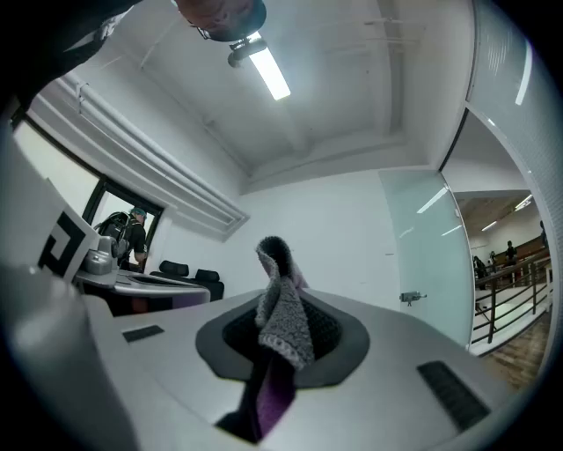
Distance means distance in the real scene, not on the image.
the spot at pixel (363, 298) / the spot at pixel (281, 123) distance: 8.0 ft
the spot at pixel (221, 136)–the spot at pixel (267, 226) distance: 6.2 ft
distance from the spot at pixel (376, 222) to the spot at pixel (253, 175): 7.6 ft
